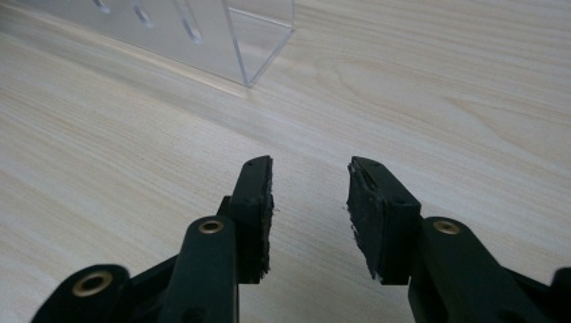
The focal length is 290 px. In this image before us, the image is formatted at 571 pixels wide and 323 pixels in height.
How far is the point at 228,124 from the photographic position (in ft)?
0.580

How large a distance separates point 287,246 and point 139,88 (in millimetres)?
146

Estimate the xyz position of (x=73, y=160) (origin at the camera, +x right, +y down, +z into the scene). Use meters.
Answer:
(-0.125, 0.000, 0.172)

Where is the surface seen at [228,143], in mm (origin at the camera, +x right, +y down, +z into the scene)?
(-33, -10, 171)

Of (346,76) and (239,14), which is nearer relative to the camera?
(346,76)

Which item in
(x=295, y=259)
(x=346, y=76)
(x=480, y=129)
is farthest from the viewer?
(x=346, y=76)

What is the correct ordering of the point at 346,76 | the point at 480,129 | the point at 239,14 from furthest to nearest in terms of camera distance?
the point at 239,14 → the point at 346,76 → the point at 480,129

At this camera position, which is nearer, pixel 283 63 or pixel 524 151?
pixel 524 151

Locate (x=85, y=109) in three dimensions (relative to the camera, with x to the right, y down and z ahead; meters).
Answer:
(-0.131, -0.034, 0.191)

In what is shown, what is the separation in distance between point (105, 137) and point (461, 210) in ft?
0.666

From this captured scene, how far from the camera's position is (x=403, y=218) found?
72 mm

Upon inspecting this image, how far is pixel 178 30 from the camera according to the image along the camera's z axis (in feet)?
0.566

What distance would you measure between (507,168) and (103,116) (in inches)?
9.36

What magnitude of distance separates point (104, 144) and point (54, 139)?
1.36 inches

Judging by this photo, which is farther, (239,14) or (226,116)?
(239,14)

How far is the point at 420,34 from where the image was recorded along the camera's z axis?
0.667ft

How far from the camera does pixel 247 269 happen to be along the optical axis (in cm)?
8.1

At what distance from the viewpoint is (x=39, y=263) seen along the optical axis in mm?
144

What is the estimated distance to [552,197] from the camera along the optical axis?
0.143 meters

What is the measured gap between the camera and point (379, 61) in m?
0.193

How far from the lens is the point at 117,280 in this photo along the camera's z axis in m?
0.058

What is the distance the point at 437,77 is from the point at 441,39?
0.036 m

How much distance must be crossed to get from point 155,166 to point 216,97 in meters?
0.057
